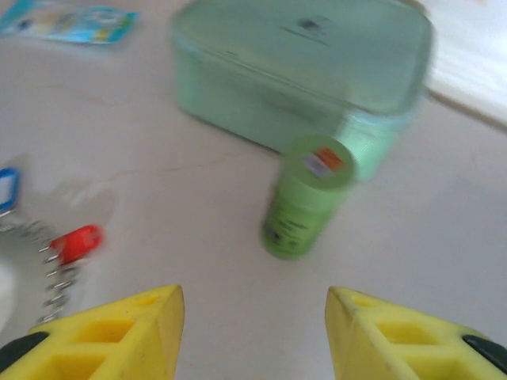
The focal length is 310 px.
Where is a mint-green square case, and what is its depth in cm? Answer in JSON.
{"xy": [301, 67], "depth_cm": 28.6}
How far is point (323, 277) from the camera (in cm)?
26.8
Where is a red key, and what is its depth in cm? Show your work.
Pixel: (75, 241)
Opposite edges: (73, 231), (84, 256)
Size in the image = √((84 − 73)² + (256 − 231)²) = 27 px
Physical size ≈ 2.2 cm
Distance = focal length × physical size / size in the image = 310 × 2.2 / 27 = 25.3 cm
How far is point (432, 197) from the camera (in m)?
0.332
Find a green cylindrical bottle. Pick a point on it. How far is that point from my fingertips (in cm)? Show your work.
Where the fingertips would meet: pixel (256, 301), depth ≈ 9.4 cm
Green cylindrical bottle: pixel (305, 198), depth ≈ 19.7 cm
Ahead = object depth − fingertip depth = 19.7 − 9.4 = 10.3 cm
Right of the fingertips ≈ 3.2 cm
Down from the fingertips ≈ -2.8 cm
Distance = √(ahead² + right² + down²) = √(10.3² + 3.2² + (-2.8)²) = 11.1 cm
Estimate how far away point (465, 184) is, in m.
0.349
